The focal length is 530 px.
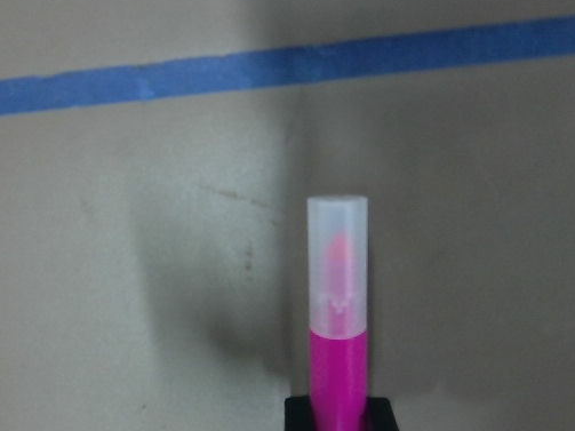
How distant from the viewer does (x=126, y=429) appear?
0.18 metres

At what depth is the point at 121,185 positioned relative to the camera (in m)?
0.17

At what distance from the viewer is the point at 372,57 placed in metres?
0.16

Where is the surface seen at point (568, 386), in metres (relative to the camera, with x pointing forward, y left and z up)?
(0.170, -0.093, -0.057)

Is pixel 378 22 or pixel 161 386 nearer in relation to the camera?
pixel 378 22

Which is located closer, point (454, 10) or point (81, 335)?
point (454, 10)

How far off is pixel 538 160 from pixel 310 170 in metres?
0.07

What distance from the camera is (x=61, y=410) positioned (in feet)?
0.59

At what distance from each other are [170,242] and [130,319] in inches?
1.17

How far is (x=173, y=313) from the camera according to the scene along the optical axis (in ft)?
0.57

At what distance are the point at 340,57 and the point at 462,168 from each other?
5.0 centimetres

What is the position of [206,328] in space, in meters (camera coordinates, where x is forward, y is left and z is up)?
(0.173, 0.027, -0.037)

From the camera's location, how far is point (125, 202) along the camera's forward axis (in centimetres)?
16.8

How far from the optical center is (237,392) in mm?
176

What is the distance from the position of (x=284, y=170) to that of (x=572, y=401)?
0.400 ft

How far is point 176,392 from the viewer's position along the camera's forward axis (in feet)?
0.58

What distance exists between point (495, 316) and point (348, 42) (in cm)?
9.7

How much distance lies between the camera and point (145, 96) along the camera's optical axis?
0.534ft

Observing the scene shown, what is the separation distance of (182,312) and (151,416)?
0.04m

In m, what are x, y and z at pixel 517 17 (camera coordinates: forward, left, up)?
(0.154, -0.067, 0.057)
